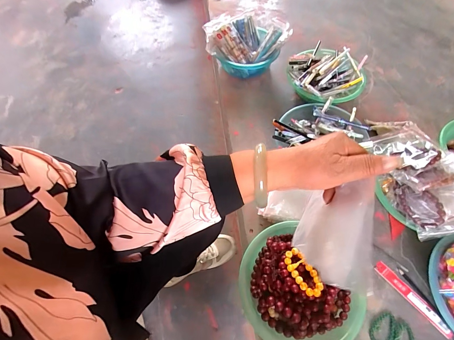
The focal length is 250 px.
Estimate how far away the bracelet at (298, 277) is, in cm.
45.0
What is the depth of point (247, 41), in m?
0.763
